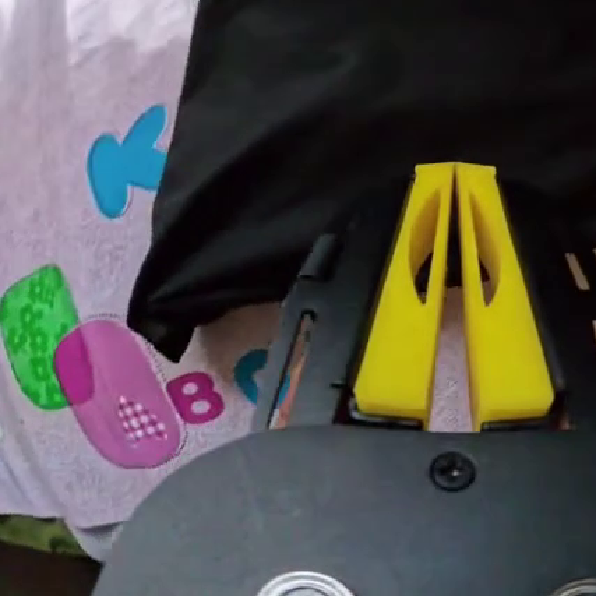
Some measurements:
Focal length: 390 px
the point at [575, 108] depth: 19.3 cm.
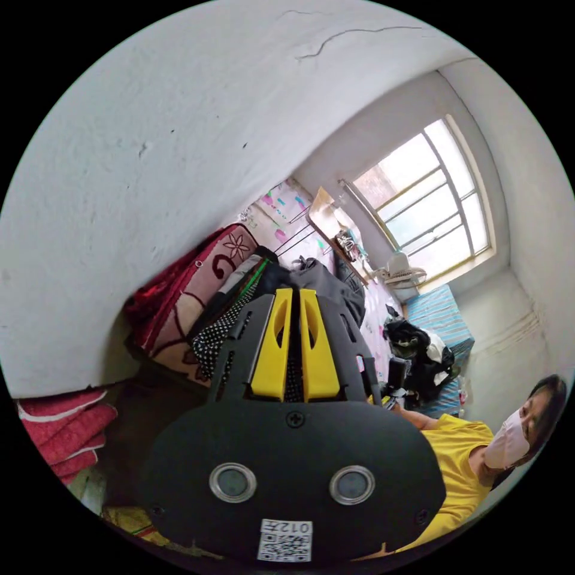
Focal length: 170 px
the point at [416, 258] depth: 338.4 cm.
